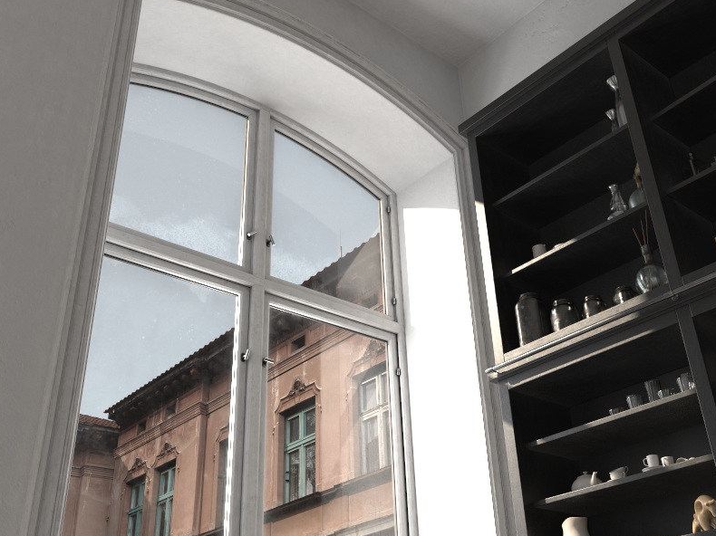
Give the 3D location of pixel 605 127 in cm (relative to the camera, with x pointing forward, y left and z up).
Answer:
(363, -113, 64)

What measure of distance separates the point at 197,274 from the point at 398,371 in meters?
1.15

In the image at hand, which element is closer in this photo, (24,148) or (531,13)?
(24,148)

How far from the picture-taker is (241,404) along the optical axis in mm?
3380

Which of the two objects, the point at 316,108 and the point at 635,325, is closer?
the point at 635,325

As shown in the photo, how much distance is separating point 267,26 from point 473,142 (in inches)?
43.1

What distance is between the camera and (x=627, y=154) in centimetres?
327

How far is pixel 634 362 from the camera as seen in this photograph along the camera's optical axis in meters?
2.94

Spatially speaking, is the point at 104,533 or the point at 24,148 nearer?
the point at 24,148

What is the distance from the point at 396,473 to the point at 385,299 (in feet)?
3.01

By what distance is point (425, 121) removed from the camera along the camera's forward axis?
4204mm

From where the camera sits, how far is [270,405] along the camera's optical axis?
11.5ft

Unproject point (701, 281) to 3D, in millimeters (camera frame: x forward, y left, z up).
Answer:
(2539, -1098, -42)

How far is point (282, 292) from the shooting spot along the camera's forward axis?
12.3 feet

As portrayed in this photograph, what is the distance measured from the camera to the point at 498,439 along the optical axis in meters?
3.56

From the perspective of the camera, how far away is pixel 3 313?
2.38 metres

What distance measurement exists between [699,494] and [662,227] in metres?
0.95

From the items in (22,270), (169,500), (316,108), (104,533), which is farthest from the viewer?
(316,108)

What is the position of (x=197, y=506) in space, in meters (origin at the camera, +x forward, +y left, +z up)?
(3.09, 0.61, -0.90)

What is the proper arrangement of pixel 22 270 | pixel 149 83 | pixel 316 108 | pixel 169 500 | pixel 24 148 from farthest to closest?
pixel 316 108
pixel 149 83
pixel 169 500
pixel 24 148
pixel 22 270

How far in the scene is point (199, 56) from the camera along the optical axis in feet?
12.4

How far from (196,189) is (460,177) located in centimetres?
139

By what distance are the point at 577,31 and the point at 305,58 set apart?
54.3 inches
